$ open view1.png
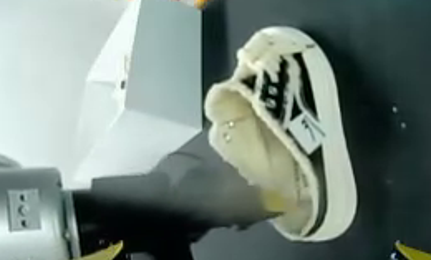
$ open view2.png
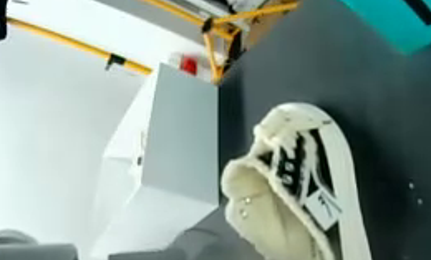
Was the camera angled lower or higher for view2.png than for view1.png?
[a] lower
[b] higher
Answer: [b] higher
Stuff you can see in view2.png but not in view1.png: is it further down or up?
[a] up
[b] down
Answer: [a] up
